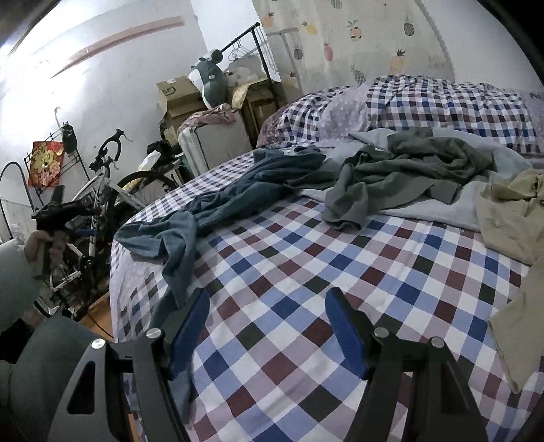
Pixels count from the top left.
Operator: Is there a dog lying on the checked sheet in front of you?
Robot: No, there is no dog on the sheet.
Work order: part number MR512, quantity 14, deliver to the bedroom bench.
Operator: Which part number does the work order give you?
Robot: Part number MR512
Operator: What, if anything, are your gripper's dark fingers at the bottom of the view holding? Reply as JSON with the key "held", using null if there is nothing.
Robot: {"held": null}
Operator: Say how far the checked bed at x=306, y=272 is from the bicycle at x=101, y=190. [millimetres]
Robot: 1499 mm
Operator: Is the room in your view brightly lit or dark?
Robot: The room is brightly lit.
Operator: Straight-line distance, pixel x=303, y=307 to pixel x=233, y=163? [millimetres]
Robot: 812 mm
